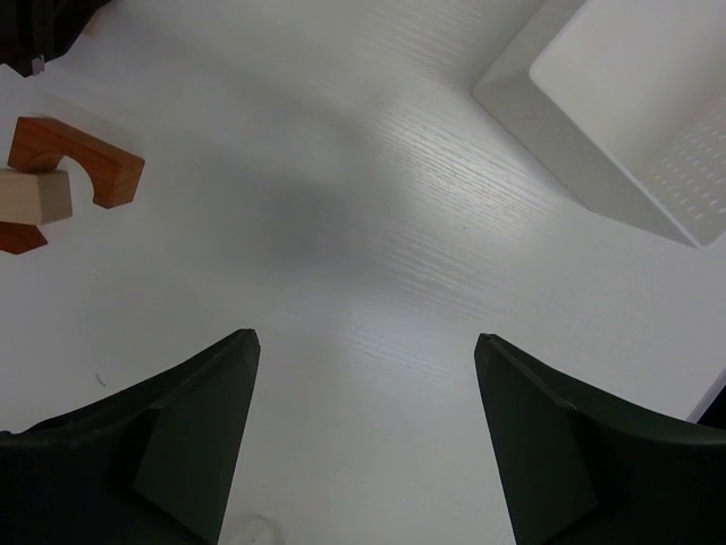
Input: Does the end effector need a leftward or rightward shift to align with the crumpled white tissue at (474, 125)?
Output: Not in frame.
